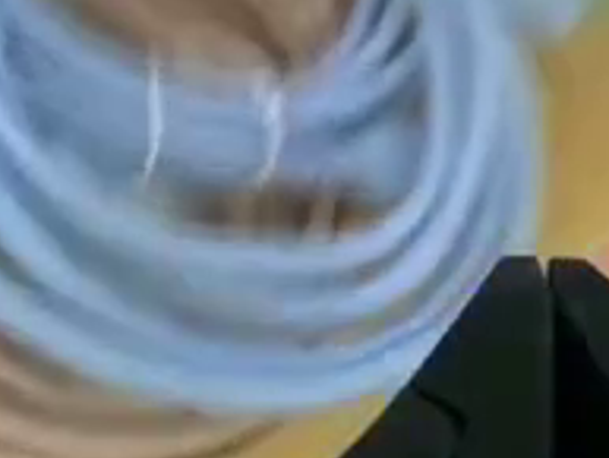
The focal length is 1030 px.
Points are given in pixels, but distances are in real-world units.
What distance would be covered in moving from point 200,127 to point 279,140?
15 millimetres

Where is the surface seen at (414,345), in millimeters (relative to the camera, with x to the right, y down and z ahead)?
(22, 22, 199)

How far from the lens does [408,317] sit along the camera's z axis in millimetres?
199

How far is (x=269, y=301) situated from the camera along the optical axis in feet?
0.639

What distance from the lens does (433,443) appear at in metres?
0.068

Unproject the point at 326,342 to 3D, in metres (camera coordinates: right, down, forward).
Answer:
(0.005, 0.021, 0.197)

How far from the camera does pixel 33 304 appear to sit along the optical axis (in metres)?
0.187

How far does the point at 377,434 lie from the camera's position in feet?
0.232

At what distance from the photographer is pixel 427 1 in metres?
0.204

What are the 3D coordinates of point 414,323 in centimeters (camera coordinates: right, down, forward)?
(2.2, 1.8, 19.9)

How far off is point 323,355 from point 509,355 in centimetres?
11.6

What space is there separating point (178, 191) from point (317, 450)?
0.189 feet

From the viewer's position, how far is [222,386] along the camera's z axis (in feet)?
0.626

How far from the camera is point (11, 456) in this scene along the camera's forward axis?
0.655ft

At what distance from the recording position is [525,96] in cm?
20.9

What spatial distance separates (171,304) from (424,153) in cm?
5.7
